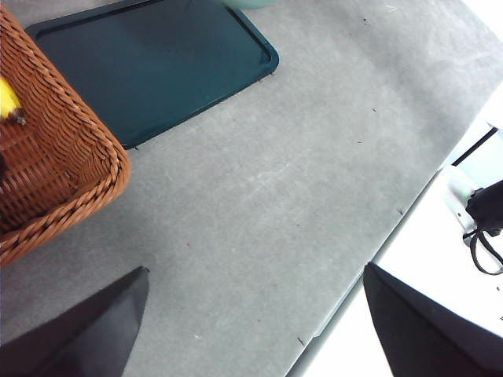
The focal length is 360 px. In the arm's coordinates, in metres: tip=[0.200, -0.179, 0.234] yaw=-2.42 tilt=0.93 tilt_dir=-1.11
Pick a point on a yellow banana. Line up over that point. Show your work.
Yellow banana: pixel (11, 110)
Spot straight below the gripper: (176, 347)
Error right in the picture ≈ -0.155 m
Error up in the picture ≈ 0.159 m
Picture right, in the arm's axes = (cos(yaw), sin(yaw)) = (cos(-2.42), sin(-2.42)) = (-0.751, -0.661)
Picture up, in the arm's axes = (-sin(yaw), cos(yaw)) = (0.661, -0.751)
Move = error right · picture right + error up · picture up = -0.155 · (-0.751, -0.661) + 0.159 · (0.661, -0.751) = (0.222, -0.017) m
Target = tip + move = (0.200, -0.179) + (0.222, -0.017) = (0.422, -0.196) m
Length of the move = √(0.222² + (-0.017)²) = 0.223 m
Lined up before the move (within 0.02 m)? 0.223 ≥ 0.02, so no
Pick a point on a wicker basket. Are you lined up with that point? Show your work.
Wicker basket: pixel (68, 165)
Spot straight below the gripper: (176, 347)
Error right in the picture ≈ -0.112 m
Error up in the picture ≈ 0.138 m
Picture right, in the arm's axes = (cos(yaw), sin(yaw)) = (cos(-2.42), sin(-2.42)) = (-0.751, -0.661)
Picture up, in the arm's axes = (-sin(yaw), cos(yaw)) = (0.661, -0.751)
Move = error right · picture right + error up · picture up = -0.112 · (-0.751, -0.661) + 0.138 · (0.661, -0.751) = (0.175, -0.030) m
Target = tip + move = (0.200, -0.179) + (0.175, -0.030) = (0.375, -0.209) m
Length of the move = √(0.175² + (-0.030)²) = 0.178 m
Lined up (within 0.02 m)? 0.178 ≥ 0.02, so no
